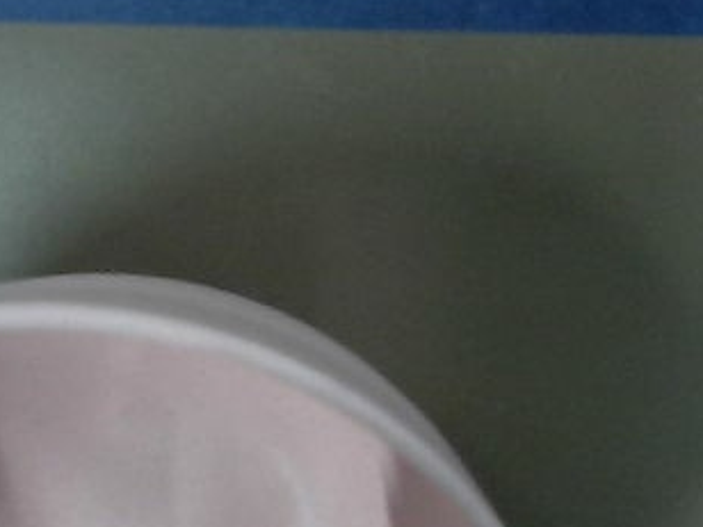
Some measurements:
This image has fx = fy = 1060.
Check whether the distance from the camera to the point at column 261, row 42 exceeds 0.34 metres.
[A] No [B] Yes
A
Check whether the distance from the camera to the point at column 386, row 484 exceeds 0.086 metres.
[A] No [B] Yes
B
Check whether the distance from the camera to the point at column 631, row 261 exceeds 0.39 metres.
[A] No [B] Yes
A
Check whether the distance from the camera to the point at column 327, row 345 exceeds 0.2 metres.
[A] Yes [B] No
B
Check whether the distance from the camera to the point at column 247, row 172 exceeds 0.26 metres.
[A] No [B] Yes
A
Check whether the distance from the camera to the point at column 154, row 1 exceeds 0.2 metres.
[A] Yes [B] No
B
